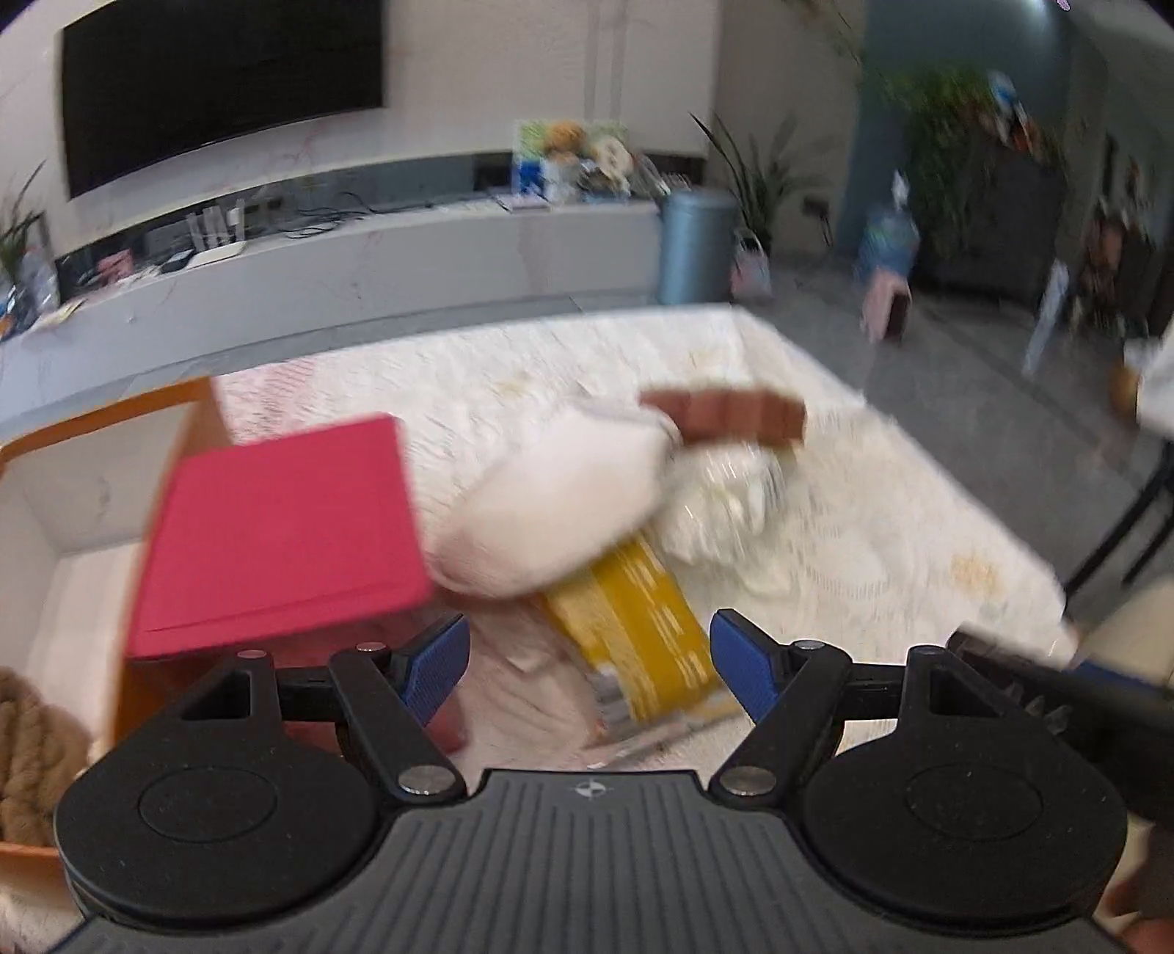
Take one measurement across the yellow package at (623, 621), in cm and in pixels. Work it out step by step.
Physical size ≈ 7.7 cm
Opposite edges: (595, 561), (669, 718)
Apparent size = √((669 − 595)² + (718 − 561)²) = 174 px
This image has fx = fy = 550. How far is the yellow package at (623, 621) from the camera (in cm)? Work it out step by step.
Depth = focal length × physical size ÷ apparent size = 550 × 7.7 ÷ 174 = 24.3 cm
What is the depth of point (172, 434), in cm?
26.3
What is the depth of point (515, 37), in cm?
125.0
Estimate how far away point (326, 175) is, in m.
1.363
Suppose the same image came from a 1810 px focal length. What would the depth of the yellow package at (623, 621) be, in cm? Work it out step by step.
Depth = focal length × physical size ÷ apparent size = 1810 × 7.7 ÷ 174 = 80.1 cm
